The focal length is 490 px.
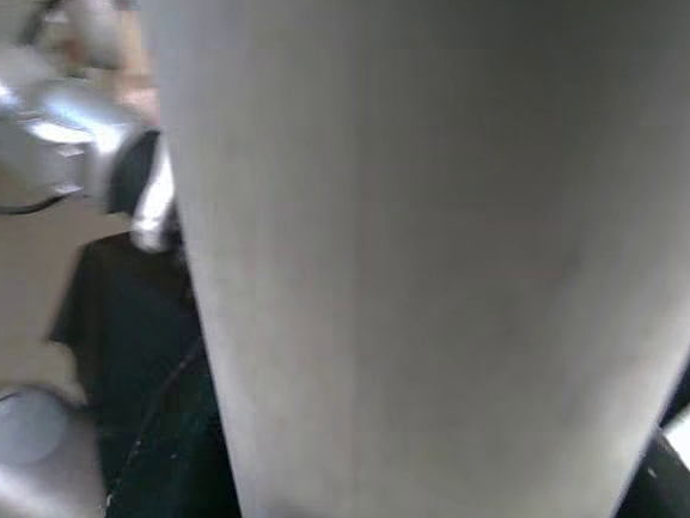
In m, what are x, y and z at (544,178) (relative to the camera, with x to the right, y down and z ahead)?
(0.017, -0.007, 0.042)

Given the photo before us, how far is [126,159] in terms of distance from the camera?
241 mm

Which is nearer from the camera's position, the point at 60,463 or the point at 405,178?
the point at 405,178

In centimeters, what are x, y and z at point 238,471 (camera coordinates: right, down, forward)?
(-1.4, 2.8, 6.4)

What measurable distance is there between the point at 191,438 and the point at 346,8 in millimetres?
54

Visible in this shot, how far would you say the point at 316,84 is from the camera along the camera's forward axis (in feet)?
0.139

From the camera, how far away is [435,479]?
0.058m

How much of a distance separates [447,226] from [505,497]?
37 millimetres

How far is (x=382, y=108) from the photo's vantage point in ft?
0.137

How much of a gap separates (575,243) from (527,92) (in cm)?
1.5

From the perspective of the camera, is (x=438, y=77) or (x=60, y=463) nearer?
(x=438, y=77)

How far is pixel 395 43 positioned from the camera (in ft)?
0.130

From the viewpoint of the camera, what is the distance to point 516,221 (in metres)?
0.044

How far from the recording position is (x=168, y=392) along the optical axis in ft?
0.228

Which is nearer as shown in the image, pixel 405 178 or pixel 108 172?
pixel 405 178

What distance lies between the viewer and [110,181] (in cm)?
24.4

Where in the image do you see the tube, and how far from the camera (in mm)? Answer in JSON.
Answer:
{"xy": [429, 248], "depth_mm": 46}
